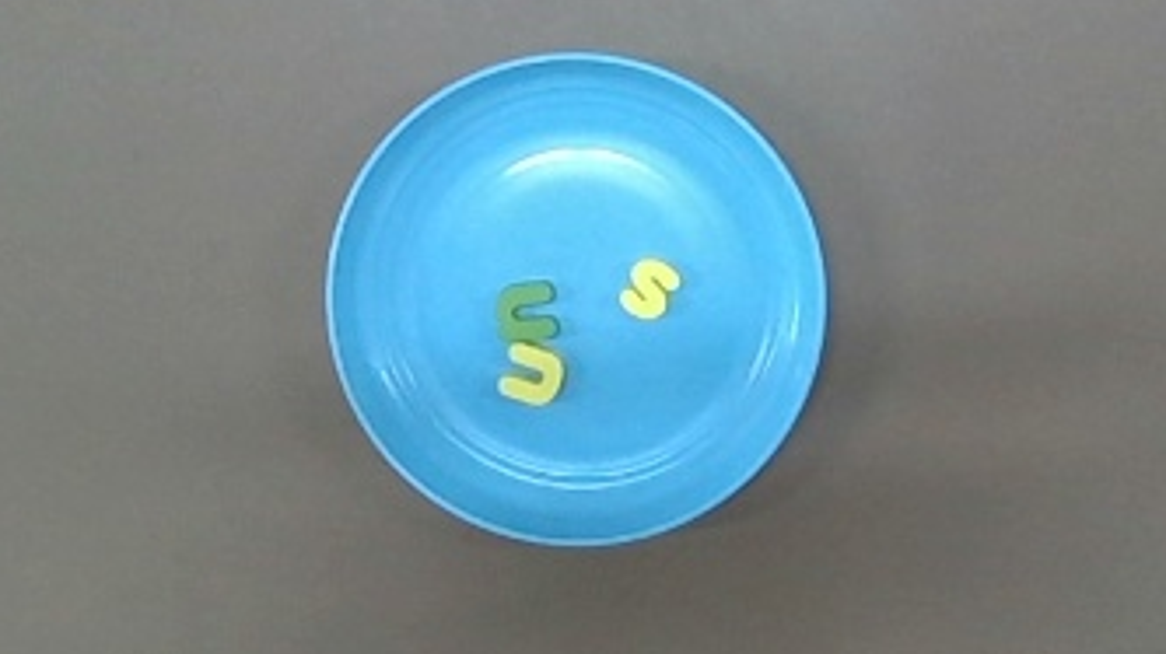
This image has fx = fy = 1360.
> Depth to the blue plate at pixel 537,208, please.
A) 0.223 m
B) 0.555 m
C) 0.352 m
B
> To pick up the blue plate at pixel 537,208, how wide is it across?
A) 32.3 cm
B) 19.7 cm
B
